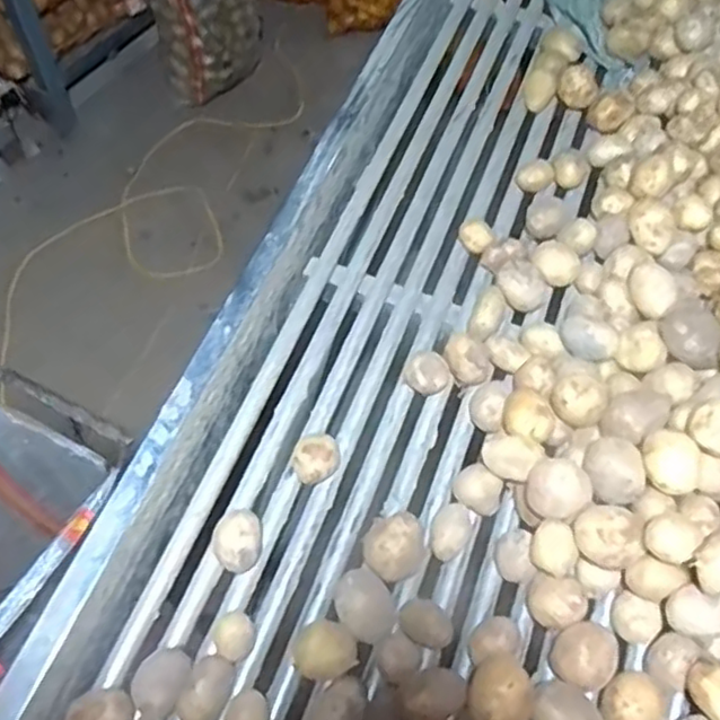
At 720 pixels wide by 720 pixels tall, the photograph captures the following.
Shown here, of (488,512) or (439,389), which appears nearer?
(488,512)

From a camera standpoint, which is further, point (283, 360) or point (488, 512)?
point (283, 360)

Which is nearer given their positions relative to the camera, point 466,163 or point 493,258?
point 493,258

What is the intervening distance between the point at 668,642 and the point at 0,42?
83.51 inches

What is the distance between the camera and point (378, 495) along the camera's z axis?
2.031ft

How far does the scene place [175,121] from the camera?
7.129 feet

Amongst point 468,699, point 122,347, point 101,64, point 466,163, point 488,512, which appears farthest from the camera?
point 101,64

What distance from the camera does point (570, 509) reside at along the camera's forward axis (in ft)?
1.78

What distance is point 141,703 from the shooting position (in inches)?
19.72

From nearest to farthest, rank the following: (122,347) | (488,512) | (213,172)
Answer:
(488,512) → (122,347) → (213,172)

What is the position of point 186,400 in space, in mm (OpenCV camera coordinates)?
(-147, 34, 597)

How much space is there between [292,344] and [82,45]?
1.91 metres

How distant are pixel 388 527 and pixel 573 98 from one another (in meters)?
0.58

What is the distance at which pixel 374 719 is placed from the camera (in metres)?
0.51

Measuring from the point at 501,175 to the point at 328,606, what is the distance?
0.52m

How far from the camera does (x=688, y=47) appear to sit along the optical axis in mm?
871

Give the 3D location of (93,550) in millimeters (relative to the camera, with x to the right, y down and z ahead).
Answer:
(-201, 143, 531)

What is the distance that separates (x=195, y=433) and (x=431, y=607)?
0.25 m

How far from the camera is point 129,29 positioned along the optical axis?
2266mm

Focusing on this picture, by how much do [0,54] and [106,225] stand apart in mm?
587

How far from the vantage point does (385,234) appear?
0.77 metres

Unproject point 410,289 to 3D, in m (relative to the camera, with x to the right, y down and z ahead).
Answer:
(0.052, -0.074, 0.737)

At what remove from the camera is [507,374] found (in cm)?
66.4
